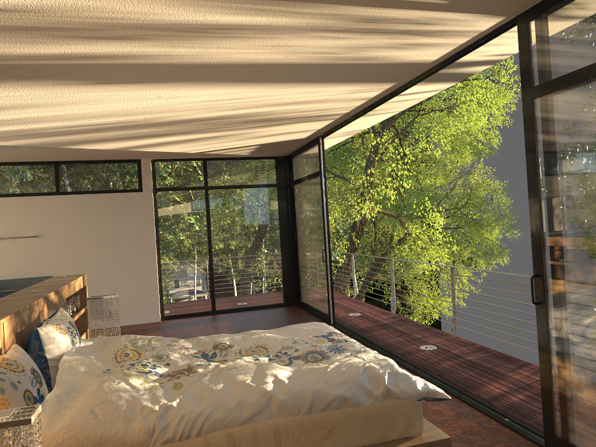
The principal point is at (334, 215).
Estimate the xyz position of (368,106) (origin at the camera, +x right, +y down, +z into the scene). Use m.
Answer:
(0.35, -1.08, 5.11)

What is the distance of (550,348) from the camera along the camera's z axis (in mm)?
2856

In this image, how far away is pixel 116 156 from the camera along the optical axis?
620cm

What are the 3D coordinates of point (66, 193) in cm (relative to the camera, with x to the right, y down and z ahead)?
(-391, -33, 752)

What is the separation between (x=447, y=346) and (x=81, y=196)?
18.3ft

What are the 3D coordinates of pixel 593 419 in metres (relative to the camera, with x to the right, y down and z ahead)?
(1.30, 1.02, 2.58)

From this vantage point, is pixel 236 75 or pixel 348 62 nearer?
pixel 236 75

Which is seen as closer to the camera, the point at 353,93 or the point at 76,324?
the point at 353,93

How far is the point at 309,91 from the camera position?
3.82 metres

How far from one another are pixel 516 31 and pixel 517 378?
266 centimetres

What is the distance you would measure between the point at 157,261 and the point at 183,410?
5952mm

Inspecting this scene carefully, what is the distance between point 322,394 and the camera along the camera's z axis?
2.48 meters

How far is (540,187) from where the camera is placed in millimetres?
2857

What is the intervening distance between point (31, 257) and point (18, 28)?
21.4 feet

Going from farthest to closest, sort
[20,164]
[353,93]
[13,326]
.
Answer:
[20,164] > [353,93] > [13,326]

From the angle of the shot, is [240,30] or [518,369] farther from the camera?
[518,369]

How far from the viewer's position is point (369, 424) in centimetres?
251

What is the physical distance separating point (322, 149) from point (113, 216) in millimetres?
3336

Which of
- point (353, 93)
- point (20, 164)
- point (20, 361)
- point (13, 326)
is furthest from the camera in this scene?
point (20, 164)

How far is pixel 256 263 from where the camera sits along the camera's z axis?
8.39 metres

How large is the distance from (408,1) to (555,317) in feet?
5.96

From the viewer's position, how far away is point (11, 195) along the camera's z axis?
731 centimetres

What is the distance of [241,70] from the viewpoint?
2.87 m
